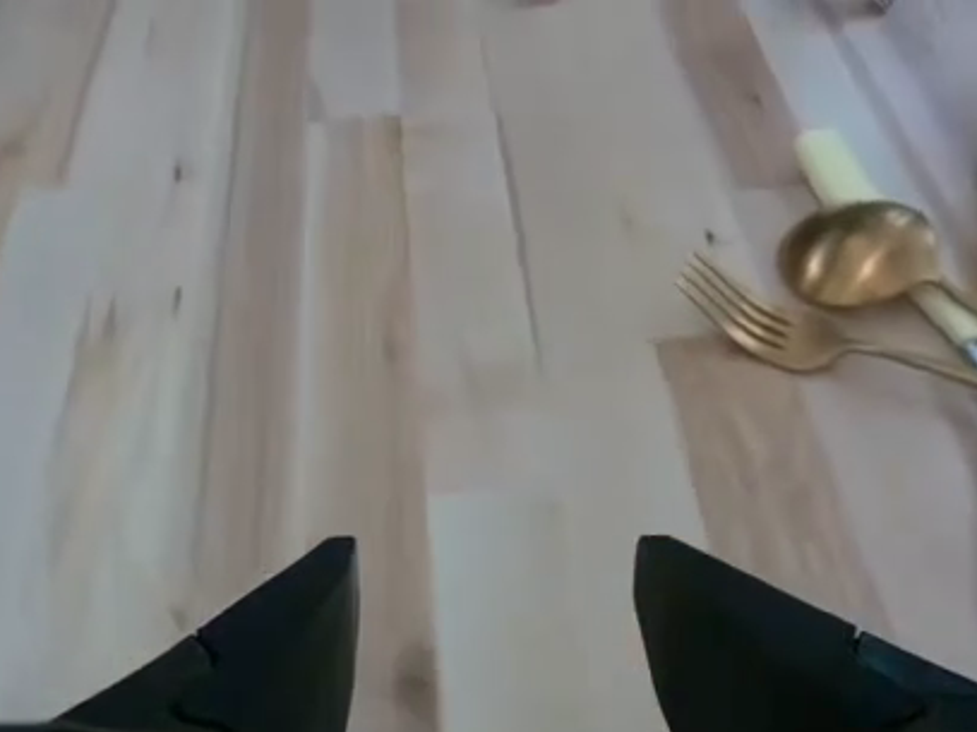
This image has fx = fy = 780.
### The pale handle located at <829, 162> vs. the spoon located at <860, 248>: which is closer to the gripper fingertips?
spoon

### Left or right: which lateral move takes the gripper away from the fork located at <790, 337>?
left

